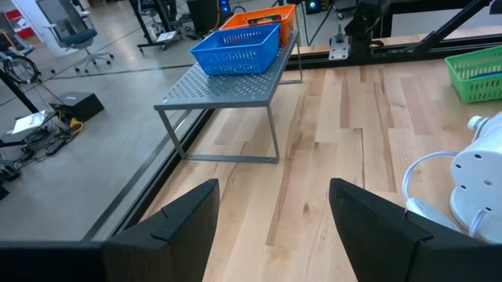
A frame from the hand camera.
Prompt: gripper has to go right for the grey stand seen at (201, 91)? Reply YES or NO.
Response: NO.

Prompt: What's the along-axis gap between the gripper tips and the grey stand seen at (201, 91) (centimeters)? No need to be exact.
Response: 37 cm forward.

